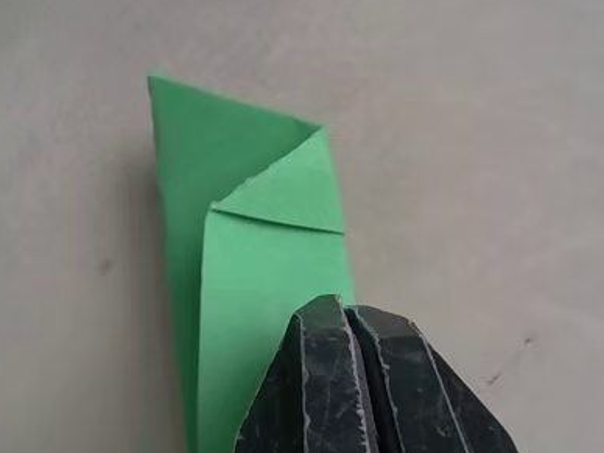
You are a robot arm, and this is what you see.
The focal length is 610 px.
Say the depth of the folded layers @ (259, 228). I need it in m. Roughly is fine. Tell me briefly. Roughly 0.13m.
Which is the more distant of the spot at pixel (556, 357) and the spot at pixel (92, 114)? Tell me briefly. The spot at pixel (92, 114), it's more distant.
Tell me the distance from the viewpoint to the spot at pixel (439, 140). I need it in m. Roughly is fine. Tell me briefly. Somewhere near 0.15m.
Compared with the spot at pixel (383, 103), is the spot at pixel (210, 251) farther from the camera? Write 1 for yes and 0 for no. 0
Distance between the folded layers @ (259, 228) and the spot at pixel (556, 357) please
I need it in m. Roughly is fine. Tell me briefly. It's about 0.06m.
